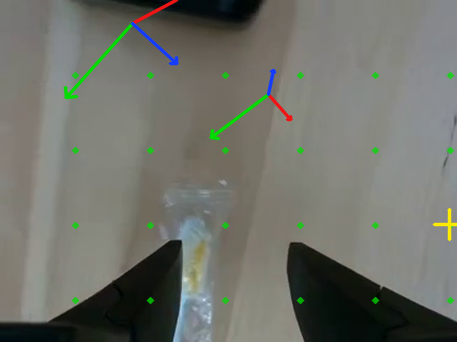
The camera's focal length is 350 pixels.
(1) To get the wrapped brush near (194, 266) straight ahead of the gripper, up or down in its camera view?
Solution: down
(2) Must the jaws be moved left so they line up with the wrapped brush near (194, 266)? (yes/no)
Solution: Yes.
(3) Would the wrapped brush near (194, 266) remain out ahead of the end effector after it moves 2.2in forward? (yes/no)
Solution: No.
